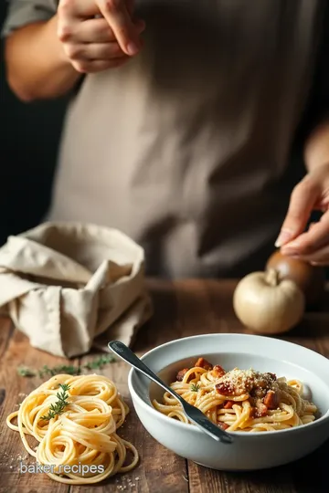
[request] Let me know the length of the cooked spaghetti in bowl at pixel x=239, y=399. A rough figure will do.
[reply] Approximately 7 inches.
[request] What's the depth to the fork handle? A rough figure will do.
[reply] Approximately 44 inches.
